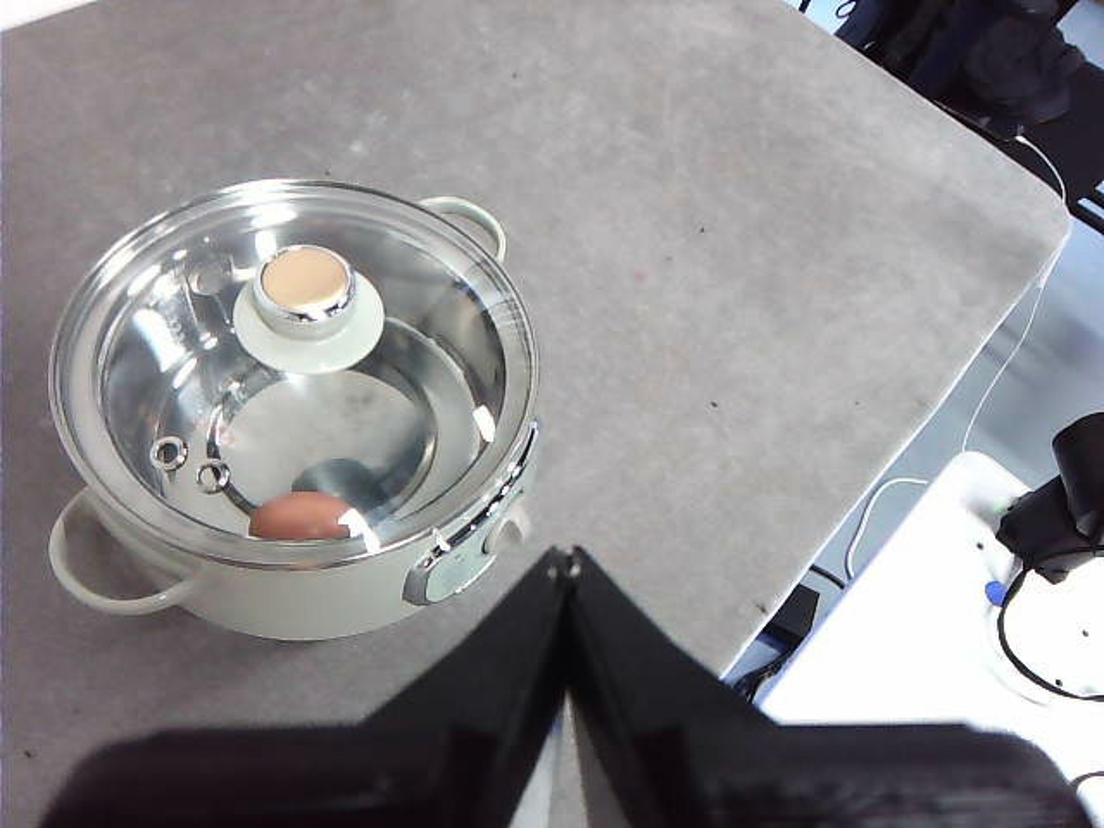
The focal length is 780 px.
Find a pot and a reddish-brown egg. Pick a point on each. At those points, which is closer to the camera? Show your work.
Pot: pixel (285, 416), depth ≈ 52.2 cm
Reddish-brown egg: pixel (302, 514), depth ≈ 40.3 cm
Depths: 40.3 < 52.2
Closer: reddish-brown egg
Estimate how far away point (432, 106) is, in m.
0.721
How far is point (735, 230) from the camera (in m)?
0.716
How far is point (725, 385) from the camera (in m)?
0.625
